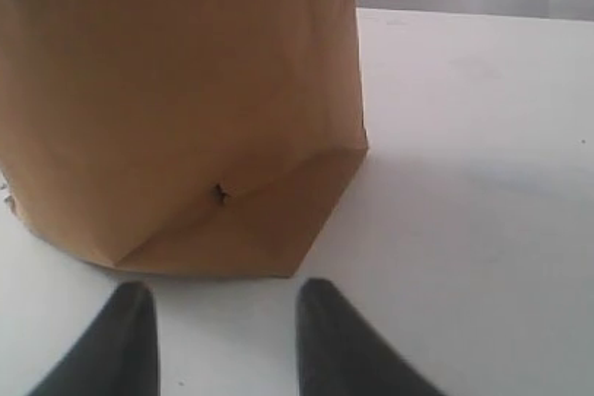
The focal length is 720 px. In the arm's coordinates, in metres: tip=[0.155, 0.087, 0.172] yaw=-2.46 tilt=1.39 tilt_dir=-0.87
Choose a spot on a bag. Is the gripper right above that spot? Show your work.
Bag: at (142, 44)
Spot straight below the gripper: below the image
Error right in the image ≈ -0.031 m
Error up in the image ≈ 0.194 m
Image right, in the arm's axes = (cos(yaw), sin(yaw)) = (cos(-2.46), sin(-2.46)) = (-0.777, -0.630)
Image up, in the arm's axes = (-sin(yaw), cos(yaw)) = (0.630, -0.777)
Move = error right × image right + error up × image up = -0.031 × (-0.777, -0.630) + 0.194 × (0.630, -0.777) = (0.146, -0.131) m
New position = tip + move = (0.155, 0.087) + (0.146, -0.131) = (0.301, -0.044) m
Length of the move = √(0.146² + (-0.131)²) = 0.196 m
Lined up (within 0.02 m)? 0.196 ≥ 0.02, so no
